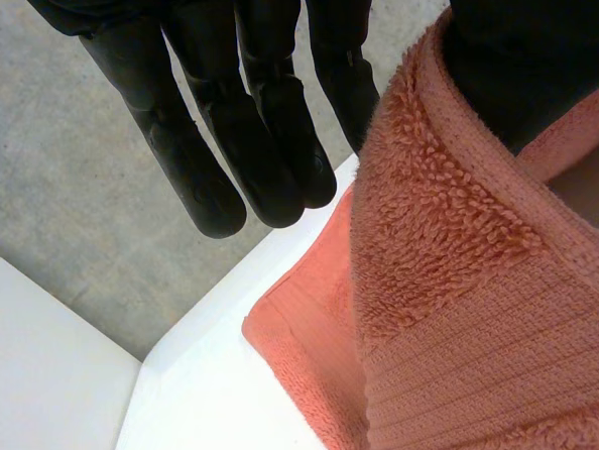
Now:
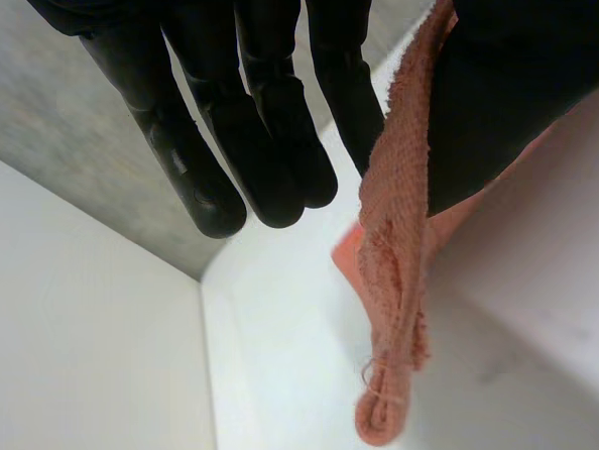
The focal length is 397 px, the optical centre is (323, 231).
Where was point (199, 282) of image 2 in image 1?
[141, 361]
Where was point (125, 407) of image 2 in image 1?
out of view
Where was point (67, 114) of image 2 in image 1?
[14, 154]
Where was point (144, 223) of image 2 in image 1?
[86, 285]
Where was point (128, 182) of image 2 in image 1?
[74, 236]
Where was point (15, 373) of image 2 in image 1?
out of view
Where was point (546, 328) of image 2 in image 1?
out of view
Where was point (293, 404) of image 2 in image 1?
out of view
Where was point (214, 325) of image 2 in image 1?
[132, 423]
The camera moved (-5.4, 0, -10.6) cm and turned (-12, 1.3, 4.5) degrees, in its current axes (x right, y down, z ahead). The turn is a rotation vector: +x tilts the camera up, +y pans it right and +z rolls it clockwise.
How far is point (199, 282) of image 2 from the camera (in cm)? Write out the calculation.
In image 1: (141, 361)
Lens distortion: small
Without the rotation = (141, 361) rotated by (12, -1.3, -4.5) degrees = (146, 288)
Shift in x = 146 - 199 = -53 px
Pixels from centre = 146 - 323 = -177 px
Depth = (focal length * move right - pixels from centre * move ahead) / shift = (397 * (-5.4) - (-177) * (-10.6)) / (-53) = (-2143.8 - 1876.2) / (-53) = -4020 / (-53) = 75.8 cm
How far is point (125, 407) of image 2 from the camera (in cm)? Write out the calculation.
In image 1: out of view, so can't triangulate
Depth by eye ≈ 39.3 cm
